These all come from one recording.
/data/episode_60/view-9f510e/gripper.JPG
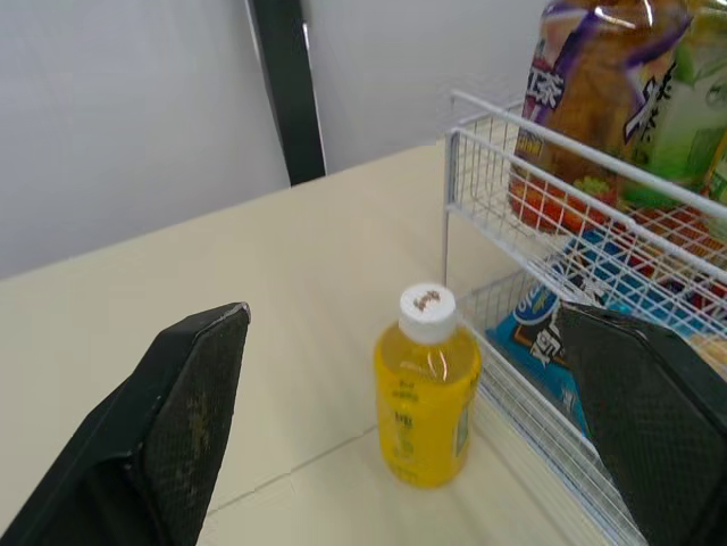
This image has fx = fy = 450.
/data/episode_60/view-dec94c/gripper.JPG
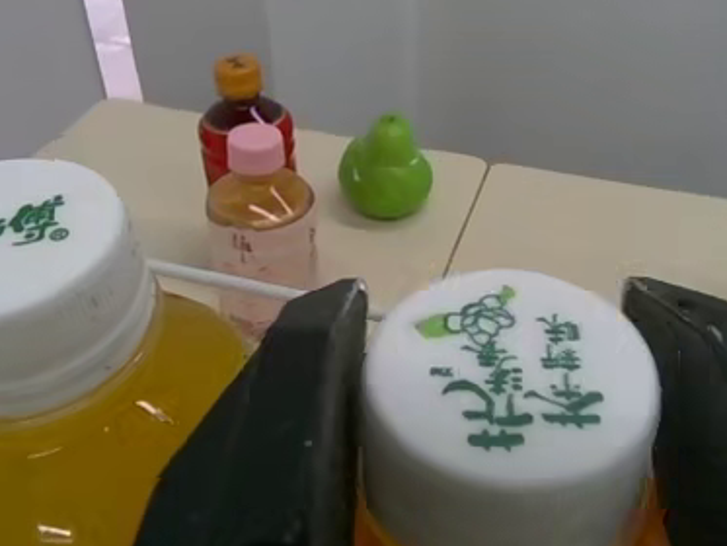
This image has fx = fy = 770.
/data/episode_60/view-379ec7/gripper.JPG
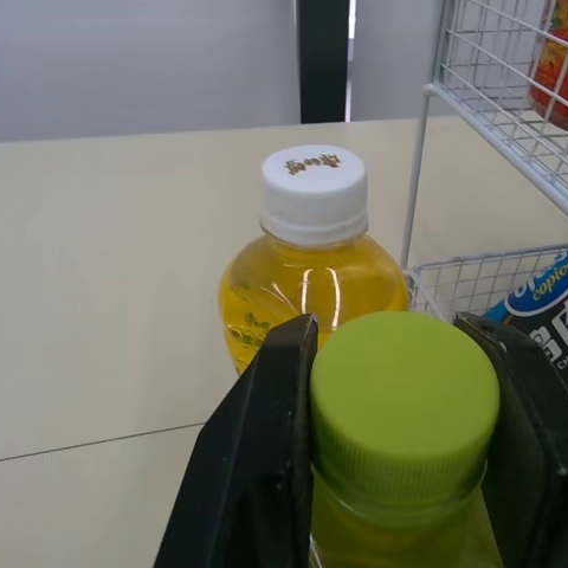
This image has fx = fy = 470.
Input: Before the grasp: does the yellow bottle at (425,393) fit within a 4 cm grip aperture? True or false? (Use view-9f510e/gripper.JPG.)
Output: false
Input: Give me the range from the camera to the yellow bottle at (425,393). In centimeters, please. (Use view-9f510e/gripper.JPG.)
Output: The yellow bottle at (425,393) sits about 24.2 cm away.
